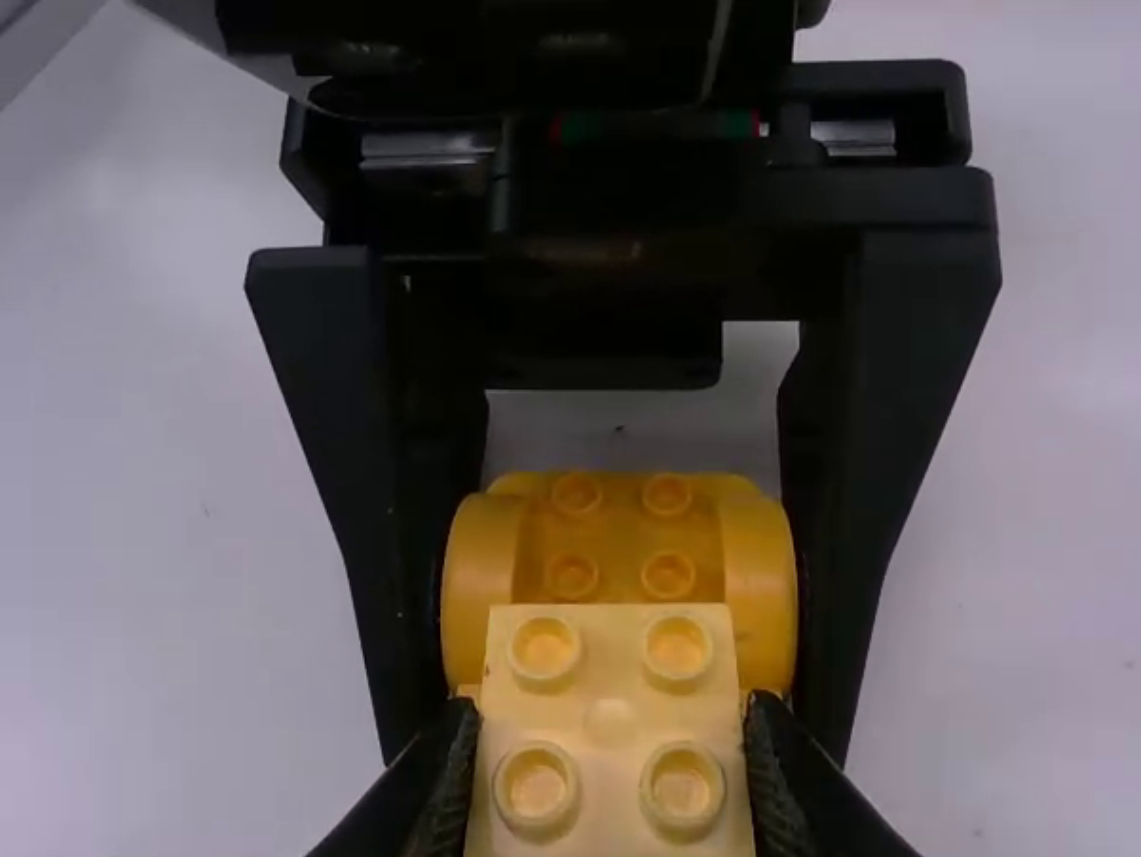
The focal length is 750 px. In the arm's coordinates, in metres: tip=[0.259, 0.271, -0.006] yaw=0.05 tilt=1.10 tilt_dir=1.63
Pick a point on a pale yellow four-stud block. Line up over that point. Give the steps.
Pale yellow four-stud block: at (608, 762)
Where the gripper would land: (615, 737)
Gap right in the picture: about -0.001 m
Gap up in the picture: about -0.005 m
Picture right, in the arm's axes = (cos(yaw), sin(yaw)) = (cos(0.05), sin(0.05)) = (0.999, 0.050)
Picture up, in the arm's axes = (-sin(yaw), cos(yaw)) = (-0.050, 0.999)
Move = gap right * picture right + gap up * picture up = -0.001 * (0.999, 0.050) + (-0.005) * (-0.050, 0.999) = (-0.001, -0.005) m
Goal = tip + move = (0.259, 0.271) + (-0.001, -0.005) = (0.258, 0.266) m
Distance to move = sqrt((-0.001)^2 + (-0.005)^2) = 0.005 m
Lined up before moving (within 0.02 m)? 0.005 < 0.02, so yes
